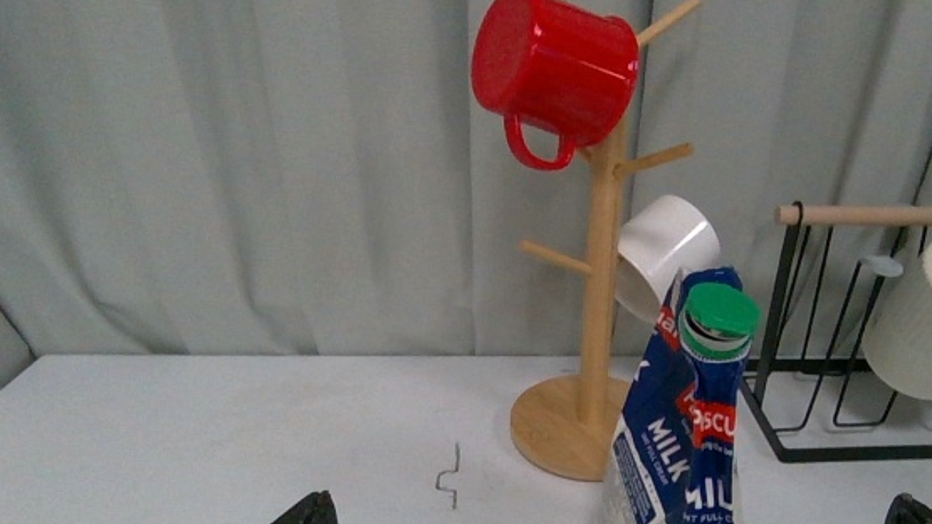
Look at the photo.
[request] Is the gripper's aim off the cup @ (x=555, y=66) by no more than 0.05 m? True or false?
[reply] true
[request] What depth does the camera see the cup @ (x=555, y=66) at? No need to be exact.
[reply] Roughly 0.34 m.
